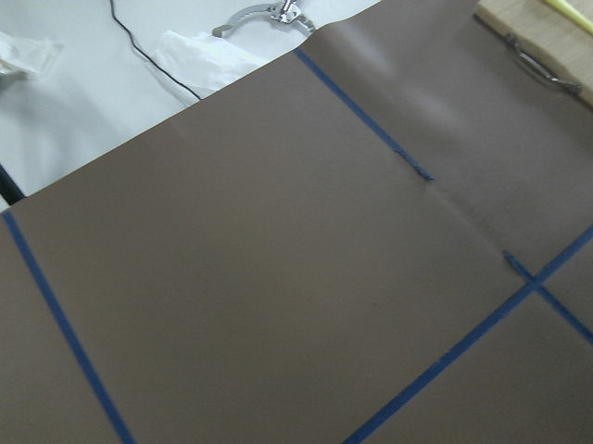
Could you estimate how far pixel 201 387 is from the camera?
0.39 meters

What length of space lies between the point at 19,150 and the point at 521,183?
0.66m

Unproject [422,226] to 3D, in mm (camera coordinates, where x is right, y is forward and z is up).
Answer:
(133, 459, -2)

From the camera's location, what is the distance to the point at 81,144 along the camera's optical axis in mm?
619

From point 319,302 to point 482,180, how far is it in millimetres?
231

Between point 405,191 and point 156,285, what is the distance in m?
0.28

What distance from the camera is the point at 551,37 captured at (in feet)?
1.82

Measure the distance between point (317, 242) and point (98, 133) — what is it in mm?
387

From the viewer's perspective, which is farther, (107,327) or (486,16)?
(486,16)

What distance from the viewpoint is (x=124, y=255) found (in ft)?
1.46

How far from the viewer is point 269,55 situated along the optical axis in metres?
0.69

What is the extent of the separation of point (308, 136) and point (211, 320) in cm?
23.6

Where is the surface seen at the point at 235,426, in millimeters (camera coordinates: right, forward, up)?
(-54, 380, -179)

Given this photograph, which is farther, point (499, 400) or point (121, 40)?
point (121, 40)

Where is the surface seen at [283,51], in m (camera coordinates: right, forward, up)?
(-0.022, 0.694, 0.279)

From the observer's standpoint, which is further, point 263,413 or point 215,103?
point 215,103

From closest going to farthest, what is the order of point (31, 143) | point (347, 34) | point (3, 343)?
point (3, 343) < point (347, 34) < point (31, 143)

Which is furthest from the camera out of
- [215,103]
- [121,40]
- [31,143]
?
[121,40]

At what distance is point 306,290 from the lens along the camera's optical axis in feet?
1.41

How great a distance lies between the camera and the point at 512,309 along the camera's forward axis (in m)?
0.42

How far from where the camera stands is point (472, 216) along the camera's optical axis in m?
0.46

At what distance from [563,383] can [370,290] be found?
0.633 ft

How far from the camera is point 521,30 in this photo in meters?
0.56
